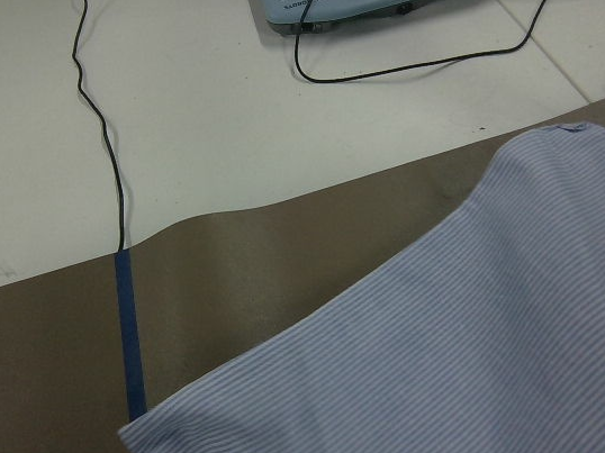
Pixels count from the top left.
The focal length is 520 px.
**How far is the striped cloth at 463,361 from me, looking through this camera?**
roughly 0.267 metres

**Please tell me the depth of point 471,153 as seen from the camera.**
roughly 0.338 metres

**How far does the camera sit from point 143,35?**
roughly 0.626 metres

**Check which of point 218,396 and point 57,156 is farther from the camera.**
point 57,156

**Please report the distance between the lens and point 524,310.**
roughly 0.269 metres

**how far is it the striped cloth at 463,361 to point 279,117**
roughly 0.328 metres

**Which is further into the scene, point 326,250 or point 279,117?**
point 279,117

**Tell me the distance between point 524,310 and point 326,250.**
roughly 0.110 metres

